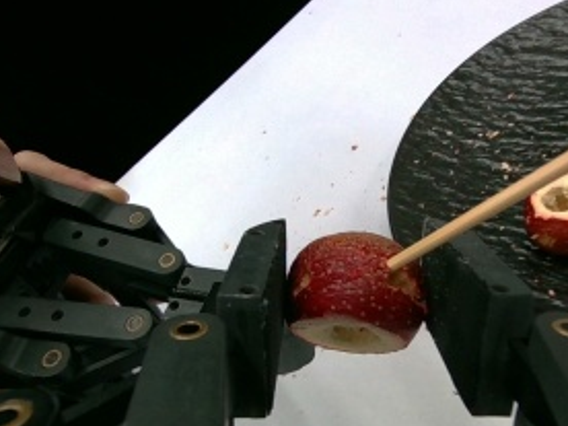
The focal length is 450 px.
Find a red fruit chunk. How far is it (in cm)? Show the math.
Location: (359, 313)
Edges: (291, 293), (424, 293)
Apparent size = 424 − 291 = 133 px
True size ≈ 2.7 cm
Distance = focal length × true size ÷ apparent size = 450 × 2.7 ÷ 133 = 9.1 cm
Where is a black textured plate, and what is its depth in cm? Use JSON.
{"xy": [564, 73], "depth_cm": 22.2}
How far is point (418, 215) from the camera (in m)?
0.210
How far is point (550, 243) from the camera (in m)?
0.165
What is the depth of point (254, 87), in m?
0.446
